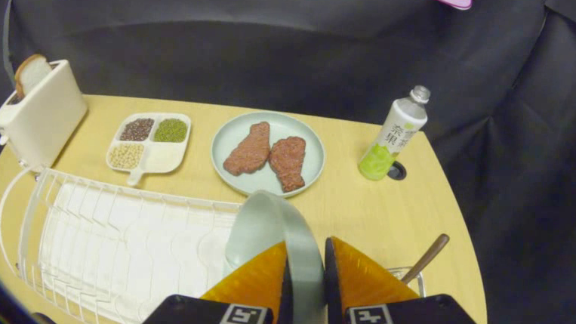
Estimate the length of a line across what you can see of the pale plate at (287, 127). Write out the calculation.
Actual size ≈ 21.4 cm
Edge pixels: (211, 150), (325, 157)
Size in pixels = √((325 - 211)² + (157 - 150)²) = 114 px
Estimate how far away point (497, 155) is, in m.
0.688
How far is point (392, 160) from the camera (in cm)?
42.1
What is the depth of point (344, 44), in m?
0.545
